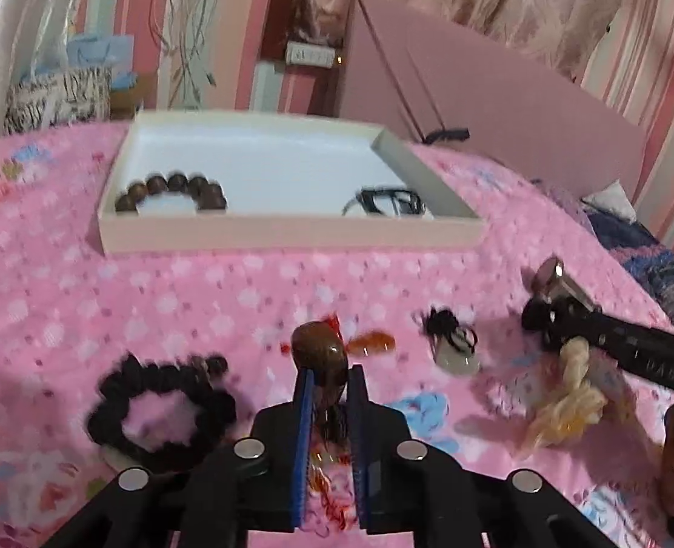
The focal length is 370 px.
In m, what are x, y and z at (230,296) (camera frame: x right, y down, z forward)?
(-0.067, 0.014, 0.230)

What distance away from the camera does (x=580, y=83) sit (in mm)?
1304

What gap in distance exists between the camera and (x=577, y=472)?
6.81 inches

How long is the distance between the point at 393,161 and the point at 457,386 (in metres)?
0.331

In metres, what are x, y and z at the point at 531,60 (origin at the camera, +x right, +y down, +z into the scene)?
(0.754, -0.831, 1.131)

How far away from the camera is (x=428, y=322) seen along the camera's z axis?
250mm

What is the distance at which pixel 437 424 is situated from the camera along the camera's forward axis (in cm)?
18.9

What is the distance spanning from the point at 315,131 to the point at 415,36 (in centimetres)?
77.6

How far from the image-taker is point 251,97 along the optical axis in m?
1.030

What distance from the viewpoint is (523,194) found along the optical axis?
53.8cm

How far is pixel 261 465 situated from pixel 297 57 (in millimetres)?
1113

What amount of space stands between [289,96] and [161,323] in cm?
104.7

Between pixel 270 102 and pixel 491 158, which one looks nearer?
pixel 270 102

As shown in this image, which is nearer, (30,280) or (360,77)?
(30,280)

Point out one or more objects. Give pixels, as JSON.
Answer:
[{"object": "brown pendant", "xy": [320, 355]}]

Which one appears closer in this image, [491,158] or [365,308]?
[365,308]

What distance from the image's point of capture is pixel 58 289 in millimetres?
192

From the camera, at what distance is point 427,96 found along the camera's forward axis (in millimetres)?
1063
